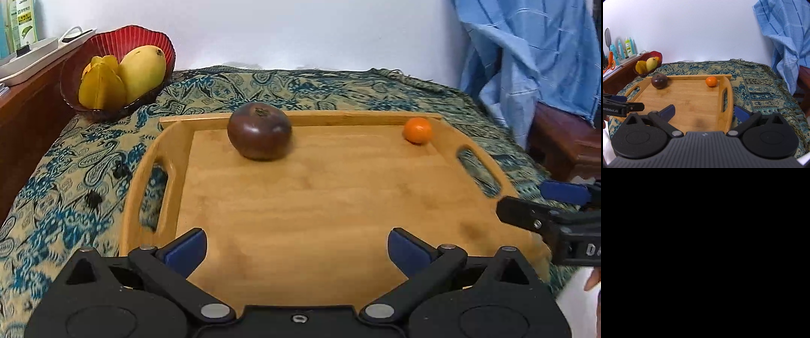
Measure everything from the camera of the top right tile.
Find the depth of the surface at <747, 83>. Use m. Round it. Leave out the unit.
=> 0.32
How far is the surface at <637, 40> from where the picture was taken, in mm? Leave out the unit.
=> 694
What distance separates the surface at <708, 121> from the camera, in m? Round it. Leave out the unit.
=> 0.20
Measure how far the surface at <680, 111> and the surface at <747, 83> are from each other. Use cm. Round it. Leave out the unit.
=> 24
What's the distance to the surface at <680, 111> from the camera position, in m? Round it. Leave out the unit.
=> 0.24
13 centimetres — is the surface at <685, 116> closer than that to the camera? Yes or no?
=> no
